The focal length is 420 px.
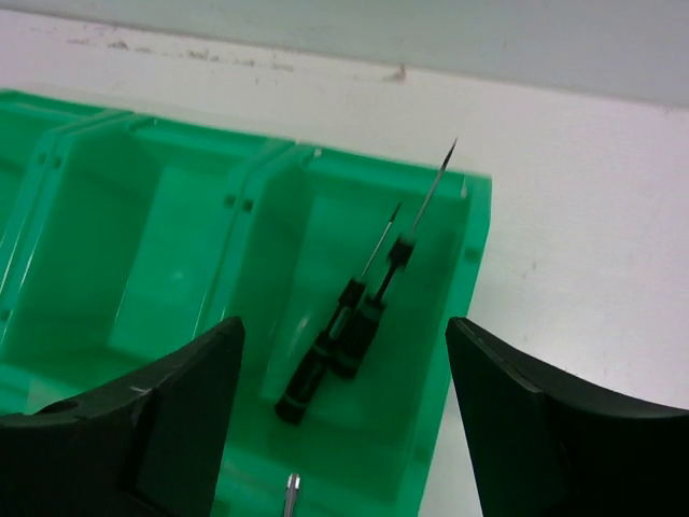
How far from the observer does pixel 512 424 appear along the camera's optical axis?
91 millimetres

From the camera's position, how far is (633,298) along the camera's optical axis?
242mm

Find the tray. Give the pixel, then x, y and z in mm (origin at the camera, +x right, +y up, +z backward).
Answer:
(108,248), at (-160, 9, -279)

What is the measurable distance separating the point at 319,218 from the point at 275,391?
0.12 m

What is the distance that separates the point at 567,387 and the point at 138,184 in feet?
0.96

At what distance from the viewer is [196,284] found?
0.21 m

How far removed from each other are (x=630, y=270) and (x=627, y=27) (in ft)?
0.43

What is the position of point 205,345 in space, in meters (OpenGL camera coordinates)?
(-0.040, -0.023, -0.117)

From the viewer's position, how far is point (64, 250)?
24.7 centimetres

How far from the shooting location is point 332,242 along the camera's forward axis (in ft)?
0.91

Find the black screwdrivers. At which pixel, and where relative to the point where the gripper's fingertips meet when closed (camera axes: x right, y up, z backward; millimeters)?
(321,350), offset (-15, -30, -103)

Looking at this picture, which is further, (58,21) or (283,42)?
(58,21)

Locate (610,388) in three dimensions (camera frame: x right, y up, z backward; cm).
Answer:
(14.7, -7.2, -23.7)

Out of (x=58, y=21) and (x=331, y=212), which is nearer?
(x=331, y=212)

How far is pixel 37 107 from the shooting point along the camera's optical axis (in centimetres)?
29.6

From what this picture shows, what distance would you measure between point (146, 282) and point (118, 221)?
4.7 cm

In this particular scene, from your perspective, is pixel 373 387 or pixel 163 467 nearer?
pixel 163 467

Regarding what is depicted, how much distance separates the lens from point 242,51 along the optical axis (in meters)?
0.32

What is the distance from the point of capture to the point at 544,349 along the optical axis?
0.808ft
